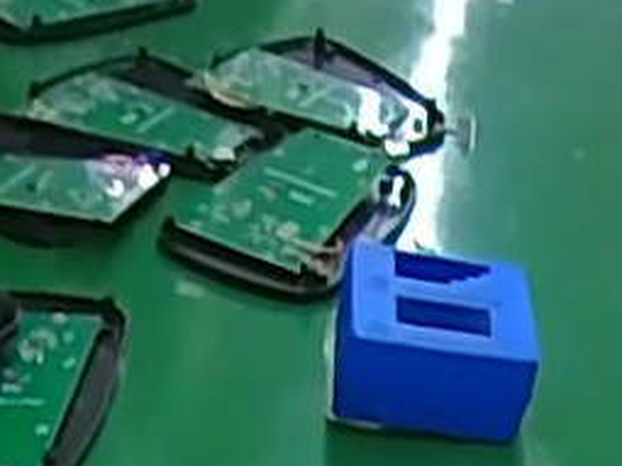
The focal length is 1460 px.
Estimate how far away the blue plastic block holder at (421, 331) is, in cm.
41.1
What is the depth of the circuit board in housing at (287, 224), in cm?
48.9
